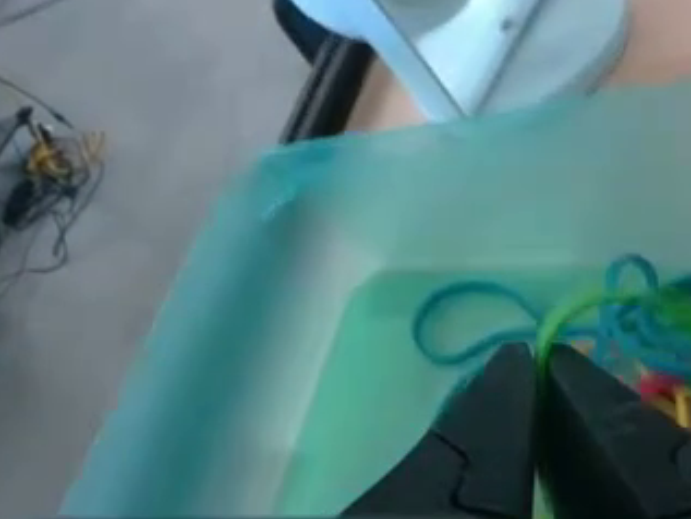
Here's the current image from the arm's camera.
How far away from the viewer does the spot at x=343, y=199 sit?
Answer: 254 mm.
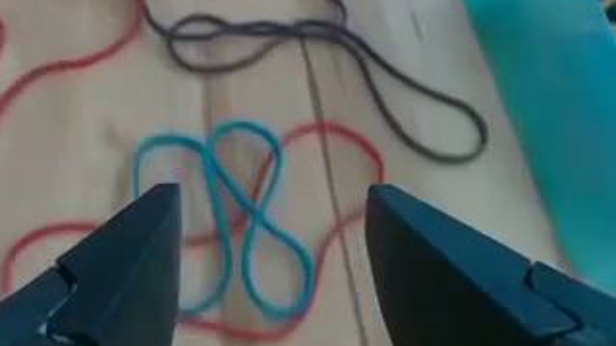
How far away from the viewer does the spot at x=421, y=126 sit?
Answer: 258 mm.
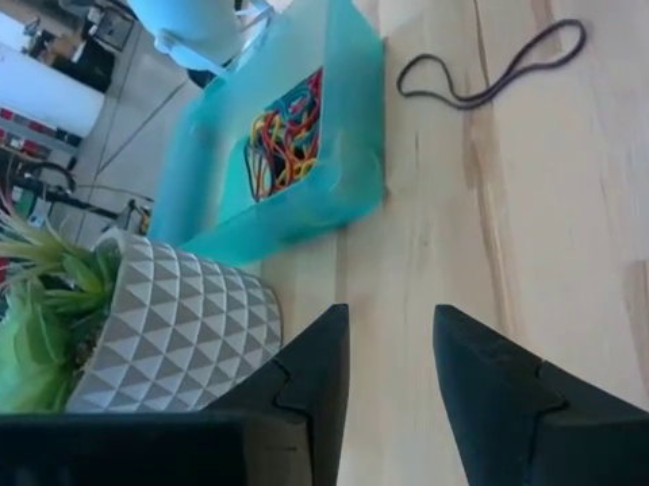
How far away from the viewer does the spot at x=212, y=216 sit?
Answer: 495 mm.
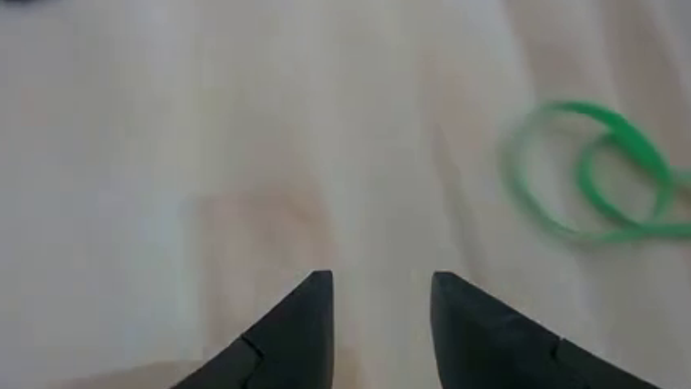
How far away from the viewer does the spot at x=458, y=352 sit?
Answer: 88 mm.
